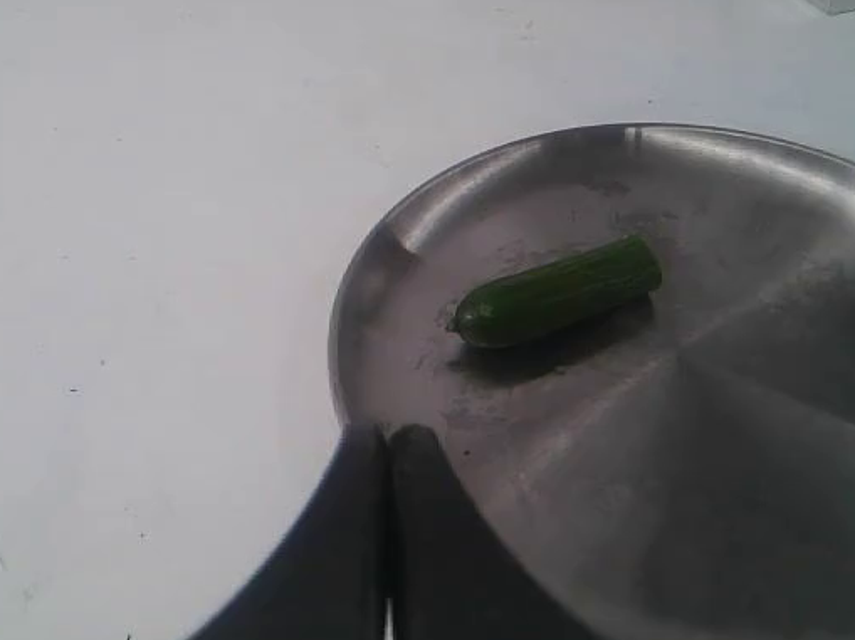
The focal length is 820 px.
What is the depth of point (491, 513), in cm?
26.1
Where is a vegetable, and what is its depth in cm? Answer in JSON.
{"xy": [556, 294], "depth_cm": 30.5}
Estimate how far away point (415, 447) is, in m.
0.106
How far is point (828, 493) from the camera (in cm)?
25.9
